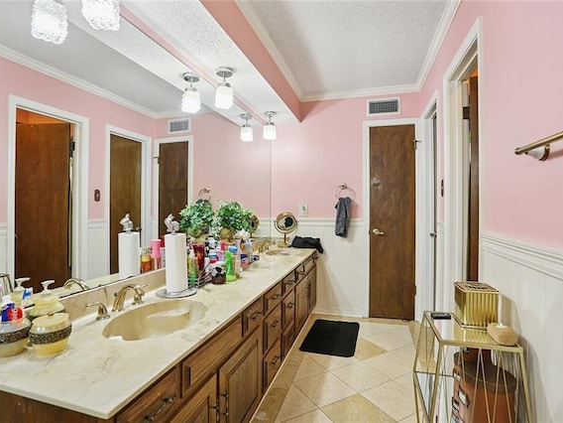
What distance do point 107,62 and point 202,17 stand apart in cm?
53

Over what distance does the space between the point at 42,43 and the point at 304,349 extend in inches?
106

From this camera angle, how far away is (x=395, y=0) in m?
1.99

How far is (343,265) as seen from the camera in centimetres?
362

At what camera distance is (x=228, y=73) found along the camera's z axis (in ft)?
7.61

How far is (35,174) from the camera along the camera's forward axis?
1.24 meters

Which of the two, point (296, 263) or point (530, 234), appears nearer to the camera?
point (530, 234)

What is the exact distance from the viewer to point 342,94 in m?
3.58

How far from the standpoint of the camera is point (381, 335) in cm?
309

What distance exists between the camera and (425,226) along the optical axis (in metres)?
3.29

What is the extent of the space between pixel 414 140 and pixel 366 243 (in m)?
1.24

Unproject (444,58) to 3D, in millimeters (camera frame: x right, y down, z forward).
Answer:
(1198, -1125, 2310)

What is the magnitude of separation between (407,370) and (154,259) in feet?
6.74

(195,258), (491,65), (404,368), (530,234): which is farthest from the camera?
(404,368)

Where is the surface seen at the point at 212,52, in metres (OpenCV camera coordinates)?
(-0.44, -1.02, 2.00)

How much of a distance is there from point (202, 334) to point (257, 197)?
2.39 metres

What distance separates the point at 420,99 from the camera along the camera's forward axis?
3.36 m

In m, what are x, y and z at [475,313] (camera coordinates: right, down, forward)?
(0.76, 0.40, 1.24)

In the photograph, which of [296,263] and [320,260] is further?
[320,260]

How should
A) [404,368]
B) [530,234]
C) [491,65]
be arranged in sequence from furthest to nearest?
1. [404,368]
2. [491,65]
3. [530,234]

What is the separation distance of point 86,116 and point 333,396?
2194 mm

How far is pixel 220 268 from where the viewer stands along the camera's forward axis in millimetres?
2037

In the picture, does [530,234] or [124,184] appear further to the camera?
[124,184]
